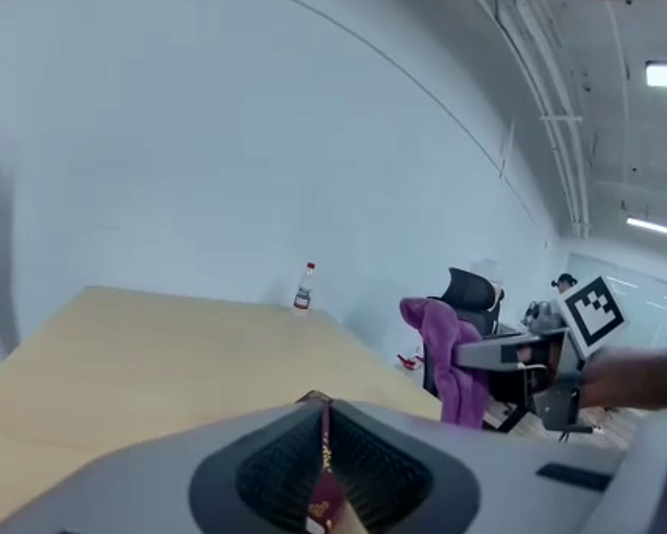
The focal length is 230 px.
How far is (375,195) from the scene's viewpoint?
47.83 inches

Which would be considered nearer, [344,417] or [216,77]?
[344,417]

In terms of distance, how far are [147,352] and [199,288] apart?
1.493ft

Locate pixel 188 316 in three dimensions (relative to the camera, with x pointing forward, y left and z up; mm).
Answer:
(677, 474, -157)

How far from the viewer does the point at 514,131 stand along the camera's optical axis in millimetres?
1920

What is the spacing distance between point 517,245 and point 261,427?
3170 millimetres

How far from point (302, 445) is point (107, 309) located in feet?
2.632

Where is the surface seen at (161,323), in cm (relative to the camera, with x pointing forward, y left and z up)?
(57.2, 49.9, -16.1)

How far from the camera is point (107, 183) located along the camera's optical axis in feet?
1.991

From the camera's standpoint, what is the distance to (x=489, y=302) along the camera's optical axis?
108.6 cm

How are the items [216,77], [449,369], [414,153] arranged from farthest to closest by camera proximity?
[414,153] → [216,77] → [449,369]

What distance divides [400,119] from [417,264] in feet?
2.886

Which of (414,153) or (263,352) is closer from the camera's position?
(263,352)

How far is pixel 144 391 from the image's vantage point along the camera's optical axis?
32.0 cm

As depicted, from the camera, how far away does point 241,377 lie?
0.471 m

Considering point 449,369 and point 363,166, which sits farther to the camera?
point 363,166

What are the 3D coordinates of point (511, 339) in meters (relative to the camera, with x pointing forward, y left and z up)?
(0.214, -0.193, -0.075)

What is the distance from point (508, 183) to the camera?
1.983 meters

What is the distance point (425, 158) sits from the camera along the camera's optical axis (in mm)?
1348

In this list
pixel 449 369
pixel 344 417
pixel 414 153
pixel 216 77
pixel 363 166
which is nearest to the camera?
pixel 344 417

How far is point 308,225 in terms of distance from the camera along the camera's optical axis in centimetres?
105.8

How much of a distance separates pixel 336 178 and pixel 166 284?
870 mm

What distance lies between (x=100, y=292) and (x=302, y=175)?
0.913m
